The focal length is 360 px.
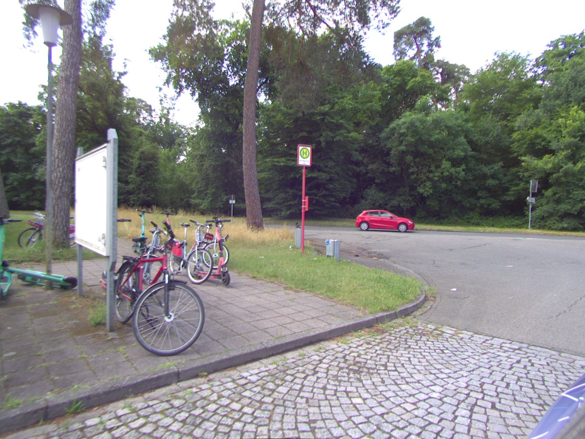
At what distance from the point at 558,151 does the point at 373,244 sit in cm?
2396

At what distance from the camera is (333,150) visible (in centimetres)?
3391

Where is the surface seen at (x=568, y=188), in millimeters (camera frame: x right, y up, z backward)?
(23779, 2569, -32016)

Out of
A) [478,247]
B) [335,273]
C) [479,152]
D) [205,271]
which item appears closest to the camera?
[205,271]

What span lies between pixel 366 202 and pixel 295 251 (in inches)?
1136

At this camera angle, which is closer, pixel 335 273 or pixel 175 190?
pixel 335 273

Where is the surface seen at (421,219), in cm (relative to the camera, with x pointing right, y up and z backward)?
(1363, 2, -3900)

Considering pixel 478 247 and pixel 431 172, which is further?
pixel 431 172

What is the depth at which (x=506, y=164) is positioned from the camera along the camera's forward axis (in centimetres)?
4336

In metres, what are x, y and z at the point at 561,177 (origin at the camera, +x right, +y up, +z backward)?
(25.22, 3.79, -34.84)

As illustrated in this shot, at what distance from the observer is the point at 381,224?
25.0 m

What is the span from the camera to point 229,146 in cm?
3594

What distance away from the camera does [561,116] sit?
31189 millimetres

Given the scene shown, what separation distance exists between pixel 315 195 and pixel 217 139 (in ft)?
39.3

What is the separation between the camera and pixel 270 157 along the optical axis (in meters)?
33.4

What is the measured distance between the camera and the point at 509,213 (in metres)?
43.1

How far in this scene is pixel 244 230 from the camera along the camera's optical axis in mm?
17341

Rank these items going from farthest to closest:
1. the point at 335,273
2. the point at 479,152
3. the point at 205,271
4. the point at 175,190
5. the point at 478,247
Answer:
the point at 175,190, the point at 479,152, the point at 478,247, the point at 335,273, the point at 205,271

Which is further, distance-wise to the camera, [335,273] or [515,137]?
[515,137]

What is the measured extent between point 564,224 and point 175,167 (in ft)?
138

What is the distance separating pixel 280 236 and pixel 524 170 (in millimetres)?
31415

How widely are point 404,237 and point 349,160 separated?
24455mm

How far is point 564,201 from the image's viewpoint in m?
32.8
